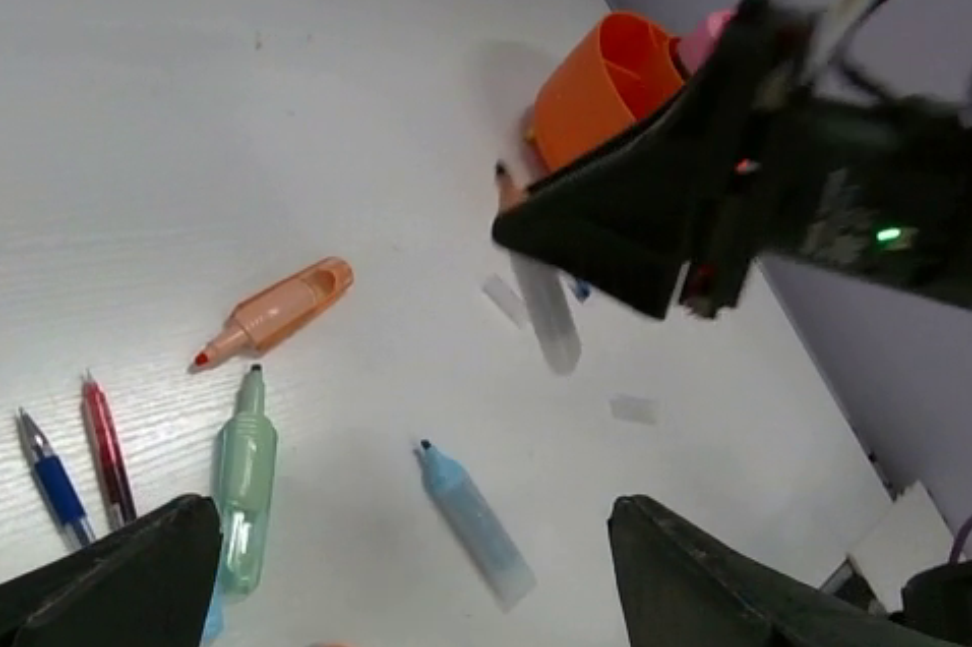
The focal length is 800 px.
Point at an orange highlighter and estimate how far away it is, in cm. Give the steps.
Position in the image: (263, 320)
Edge pixels: (257, 294), (286, 339)
Span in pixels = sqrt((286 - 257)^2 + (339 - 294)^2) = 54 px
True span: about 2.7 cm
Distance = focal length * true span / span in pixels = 800 * 2.7 / 54 = 40.0 cm
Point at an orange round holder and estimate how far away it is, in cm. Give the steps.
Position in the image: (621, 74)
Edge pixels: (540, 153), (662, 31)
Span in pixels = sqrt((662 - 540)^2 + (153 - 31)^2) = 173 px
True span: about 12.6 cm
Distance = focal length * true span / span in pixels = 800 * 12.6 / 173 = 58.3 cm
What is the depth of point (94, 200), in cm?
38.9
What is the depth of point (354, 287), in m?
0.464
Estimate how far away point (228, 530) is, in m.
0.357
